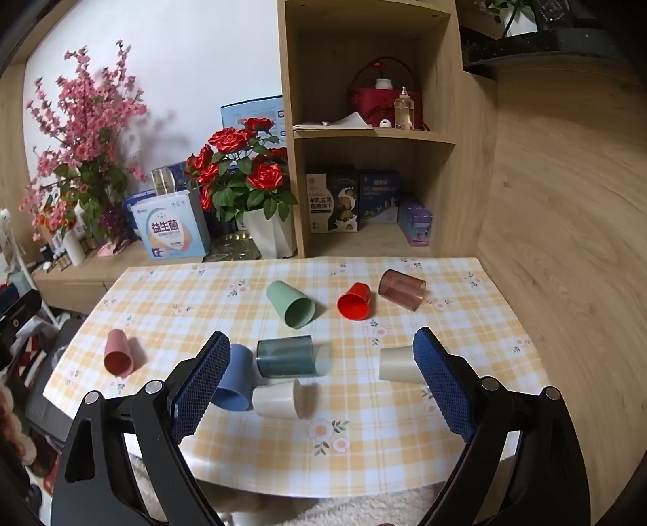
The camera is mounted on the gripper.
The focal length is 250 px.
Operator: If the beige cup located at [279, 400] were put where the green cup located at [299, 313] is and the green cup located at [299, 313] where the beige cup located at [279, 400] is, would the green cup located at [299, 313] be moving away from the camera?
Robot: no
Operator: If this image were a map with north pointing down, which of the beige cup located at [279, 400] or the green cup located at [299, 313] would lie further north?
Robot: the beige cup
